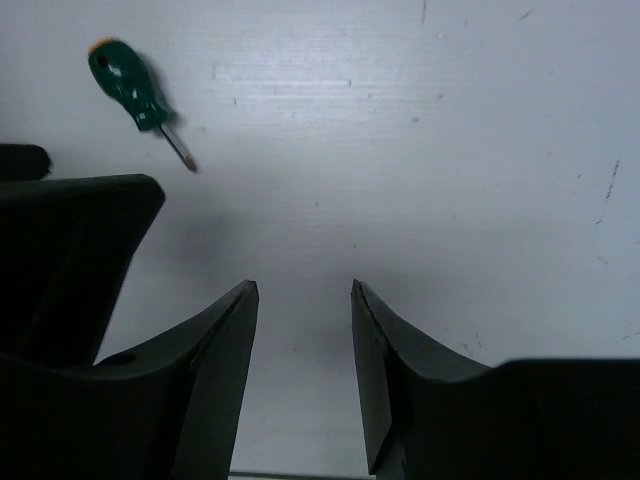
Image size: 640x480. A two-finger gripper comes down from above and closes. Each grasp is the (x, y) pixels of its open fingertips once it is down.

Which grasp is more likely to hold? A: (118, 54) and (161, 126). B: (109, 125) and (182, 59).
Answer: B

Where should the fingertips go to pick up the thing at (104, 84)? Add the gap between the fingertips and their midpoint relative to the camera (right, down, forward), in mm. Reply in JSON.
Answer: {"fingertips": [[110, 111], [171, 69]], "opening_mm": 55, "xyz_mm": [-127, -109, 274]}

